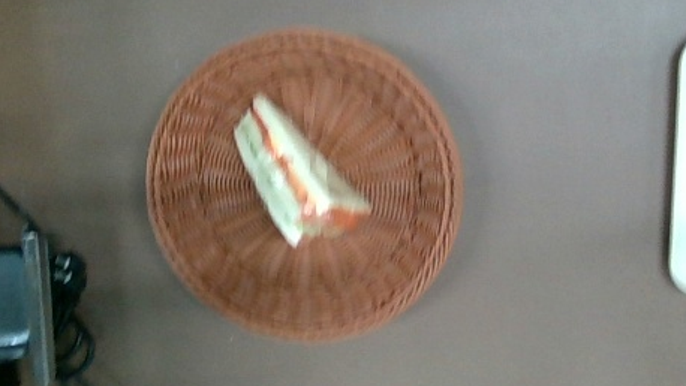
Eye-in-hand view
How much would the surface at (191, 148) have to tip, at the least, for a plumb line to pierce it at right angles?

~51 deg

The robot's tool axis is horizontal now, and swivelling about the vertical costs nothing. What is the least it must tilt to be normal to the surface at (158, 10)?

~90 deg

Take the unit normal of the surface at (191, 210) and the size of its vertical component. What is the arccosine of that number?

~50 deg

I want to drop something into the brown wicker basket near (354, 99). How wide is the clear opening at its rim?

~11 in

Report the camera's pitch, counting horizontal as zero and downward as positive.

~78 deg

